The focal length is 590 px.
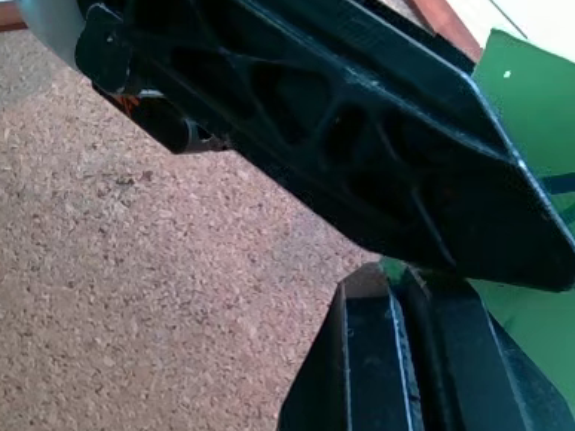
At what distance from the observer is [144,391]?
0.558ft

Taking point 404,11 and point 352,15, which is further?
point 404,11

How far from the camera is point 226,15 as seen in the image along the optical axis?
0.093 meters

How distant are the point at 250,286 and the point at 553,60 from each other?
5.01 inches

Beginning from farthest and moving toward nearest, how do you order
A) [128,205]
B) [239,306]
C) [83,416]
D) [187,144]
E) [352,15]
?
1. [128,205]
2. [239,306]
3. [83,416]
4. [187,144]
5. [352,15]

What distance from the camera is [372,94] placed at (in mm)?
83

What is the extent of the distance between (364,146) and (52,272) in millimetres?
140

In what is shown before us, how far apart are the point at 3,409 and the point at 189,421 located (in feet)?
0.169

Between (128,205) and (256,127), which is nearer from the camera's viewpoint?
(256,127)

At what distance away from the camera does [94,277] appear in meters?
0.192

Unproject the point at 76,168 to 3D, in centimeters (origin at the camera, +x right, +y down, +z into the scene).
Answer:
(-7.6, -1.7, 21.9)

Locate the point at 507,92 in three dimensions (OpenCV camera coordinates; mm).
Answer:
(34, -19, 90)

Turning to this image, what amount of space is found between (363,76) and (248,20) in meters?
0.021

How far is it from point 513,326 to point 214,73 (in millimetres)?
62

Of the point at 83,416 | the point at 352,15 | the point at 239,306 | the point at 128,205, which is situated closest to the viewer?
the point at 352,15

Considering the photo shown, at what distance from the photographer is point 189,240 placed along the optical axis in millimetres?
204

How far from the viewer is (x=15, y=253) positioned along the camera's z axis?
0.196 m

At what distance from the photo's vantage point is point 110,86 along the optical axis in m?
0.106

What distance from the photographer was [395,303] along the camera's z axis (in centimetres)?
8.0

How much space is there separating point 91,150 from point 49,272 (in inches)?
2.09

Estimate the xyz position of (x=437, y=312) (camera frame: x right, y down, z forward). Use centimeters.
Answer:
(2.0, 1.3, 7.8)

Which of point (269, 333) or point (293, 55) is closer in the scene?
point (293, 55)

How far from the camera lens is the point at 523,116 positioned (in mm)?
90
